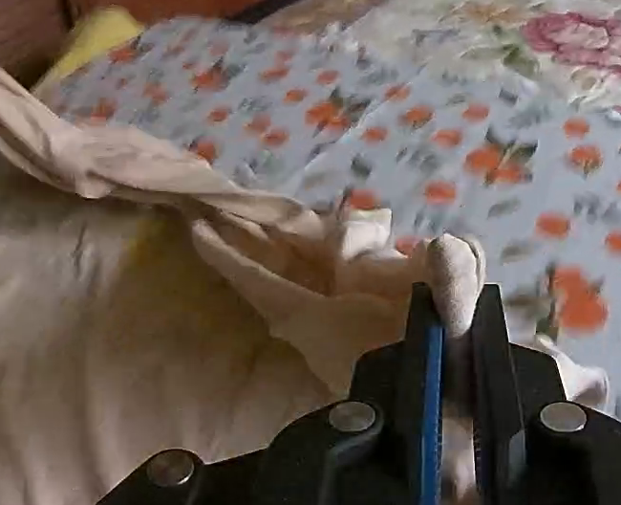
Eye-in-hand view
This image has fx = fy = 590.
For the spot at pixel (512, 5) versus the spot at pixel (588, 80), the deeper object is the spot at pixel (512, 5).
The spot at pixel (338, 450) appears at a camera distance of 7.8 centimetres.
Of the spot at pixel (237, 494) and the spot at pixel (330, 7), the shallower in depth is the spot at pixel (237, 494).
From the viewpoint of this photo, the spot at pixel (491, 28) is 99.3 centimetres away.
